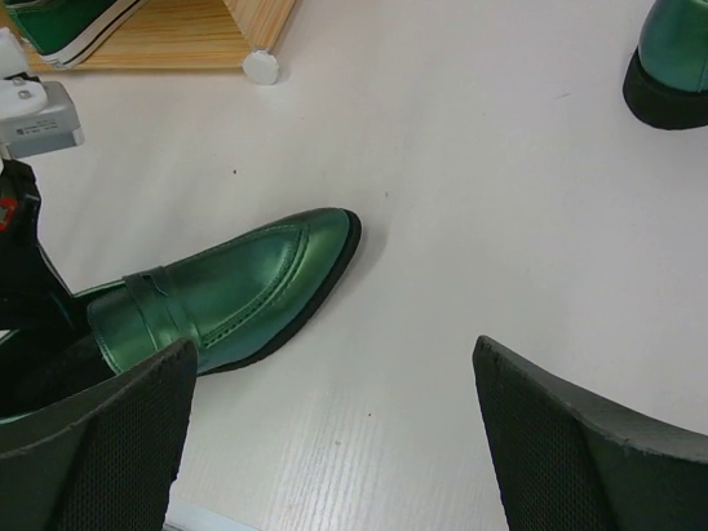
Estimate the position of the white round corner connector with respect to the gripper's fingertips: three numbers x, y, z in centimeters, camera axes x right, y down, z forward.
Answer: (-7.5, -23.1, 35.1)
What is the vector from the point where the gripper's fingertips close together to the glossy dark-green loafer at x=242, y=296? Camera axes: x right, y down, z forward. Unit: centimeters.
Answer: (-6.3, -0.9, 19.1)
